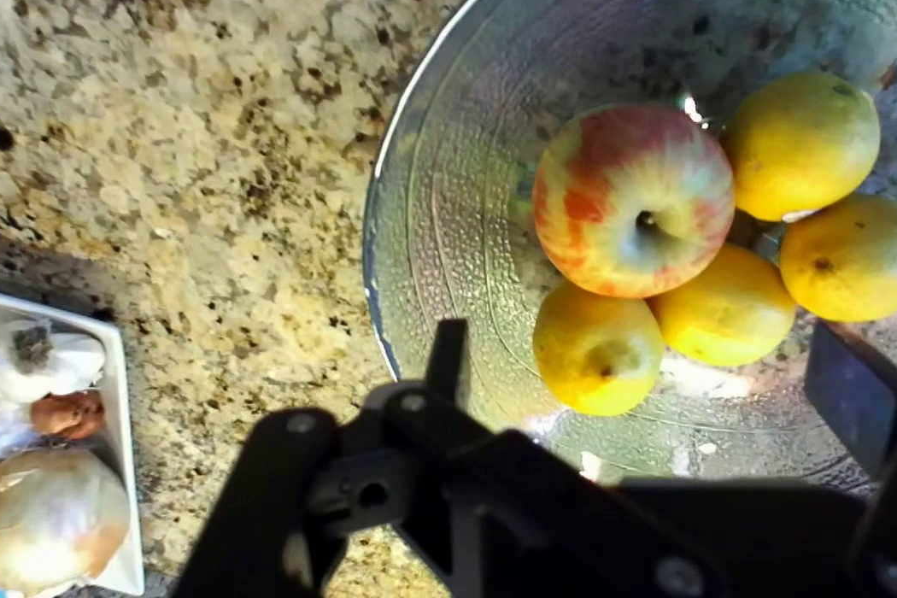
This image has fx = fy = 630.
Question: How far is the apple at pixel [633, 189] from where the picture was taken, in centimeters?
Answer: Around 23.3 cm.

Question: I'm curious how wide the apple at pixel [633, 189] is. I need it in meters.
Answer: 0.079 m wide.

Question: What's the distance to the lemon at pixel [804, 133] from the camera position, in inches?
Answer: The depth is 9.5 in.

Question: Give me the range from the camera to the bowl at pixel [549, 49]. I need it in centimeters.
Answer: About 25.9 cm from the camera.

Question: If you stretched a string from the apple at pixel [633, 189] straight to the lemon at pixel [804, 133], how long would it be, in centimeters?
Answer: 7.1 cm

